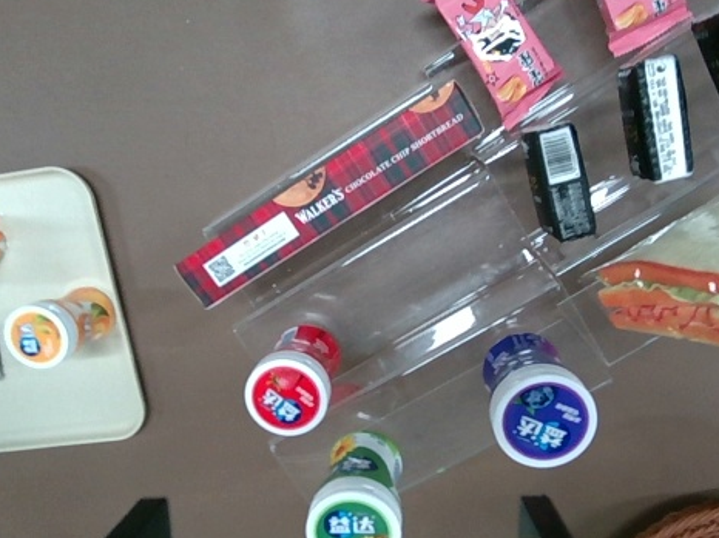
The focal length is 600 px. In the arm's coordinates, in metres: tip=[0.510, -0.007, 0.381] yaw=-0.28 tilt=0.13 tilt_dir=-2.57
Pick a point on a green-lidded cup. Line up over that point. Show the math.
Green-lidded cup: at (354, 521)
Spot straight below the gripper: (414, 263)
Gap right in the picture ≈ -0.025 m
Gap up in the picture ≈ -0.110 m
Picture right, in the arm's axes = (cos(yaw), sin(yaw)) = (cos(-0.28), sin(-0.28)) = (0.961, -0.276)
Picture up, in the arm's axes = (-sin(yaw), cos(yaw)) = (0.276, 0.961)
Move = gap right × picture right + gap up × picture up = -0.025 × (0.961, -0.276) + (-0.110) × (0.276, 0.961) = (-0.054, -0.099) m
Goal = tip + move = (0.510, -0.007) + (-0.054, -0.099) = (0.456, -0.106) m
Distance to move = √((-0.054)² + (-0.099)²) = 0.113 m
Lined up before moving (within 0.02 m)? 0.113 ≥ 0.02, so no
